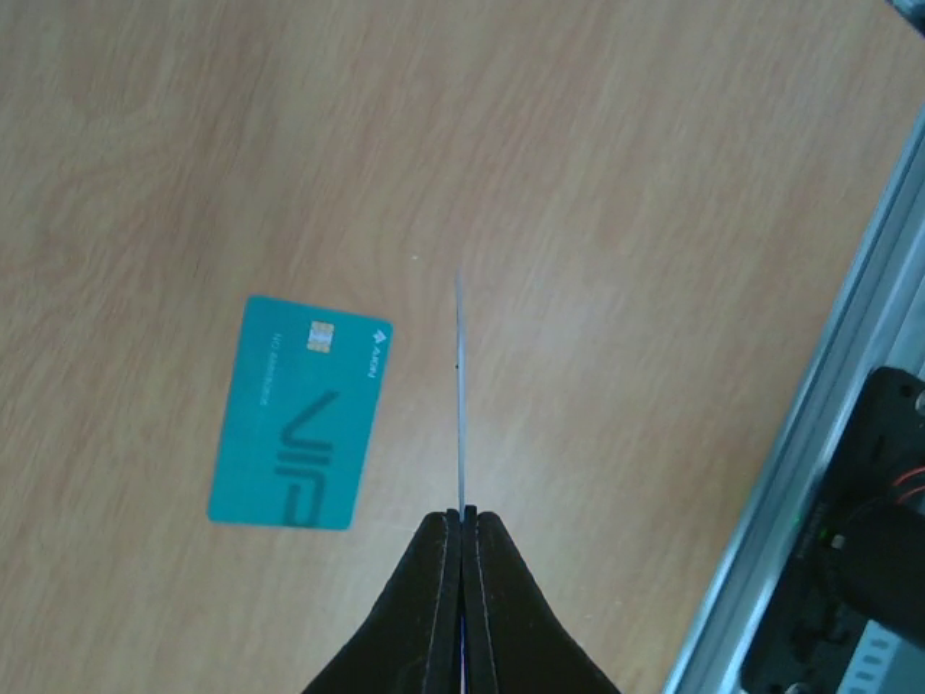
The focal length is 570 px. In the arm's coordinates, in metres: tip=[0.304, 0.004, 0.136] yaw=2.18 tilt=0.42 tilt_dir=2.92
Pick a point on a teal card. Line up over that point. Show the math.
Teal card: at (310, 365)
Where the gripper would land: (355, 377)
Gap right in the image: about -0.017 m
Gap up in the image: about 0.006 m
Image right, in the arm's axes = (cos(yaw), sin(yaw)) = (cos(2.18), sin(2.18)) = (-0.572, 0.820)
Image up, in the arm's axes = (-sin(yaw), cos(yaw)) = (-0.820, -0.572)
Move = gap right * image right + gap up * image up = -0.017 * (-0.572, 0.820) + 0.006 * (-0.820, -0.572) = (0.005, -0.017) m
Goal = tip + move = (0.304, 0.004) + (0.005, -0.017) = (0.309, -0.013) m
Length of the move = sqrt(0.005^2 + (-0.017)^2) = 0.018 m
Already lined up (within 0.02 m)? 0.018 < 0.02, so yes
